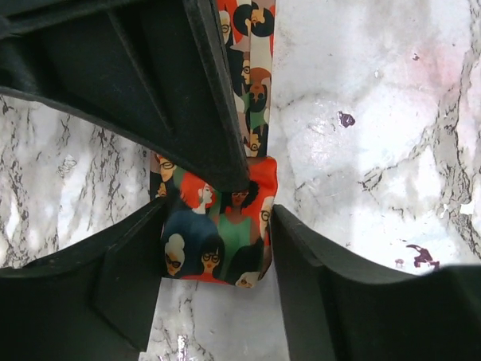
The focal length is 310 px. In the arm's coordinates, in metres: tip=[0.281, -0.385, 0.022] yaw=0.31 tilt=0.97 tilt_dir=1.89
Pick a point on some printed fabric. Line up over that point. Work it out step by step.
Printed fabric: at (214, 245)
Spot straight below the gripper: (215, 212)
Offset right in the picture ≈ 0.001 m
Offset up in the picture ≈ -0.012 m
Picture right, in the arm's axes = (cos(yaw), sin(yaw)) = (cos(0.31), sin(0.31)) = (0.952, 0.305)
Picture up, in the arm's axes = (-sin(yaw), cos(yaw)) = (-0.305, 0.952)
Move = offset right × picture right + offset up × picture up = 0.001 × (0.952, 0.305) + (-0.012) × (-0.305, 0.952) = (0.005, -0.011) m
New position = tip + move = (0.281, -0.385) + (0.005, -0.011) = (0.286, -0.396) m
Distance to move = √(0.005² + (-0.011)²) = 0.012 m
Lined up to begin with (within 0.02 m)? 0.012 < 0.02, so yes
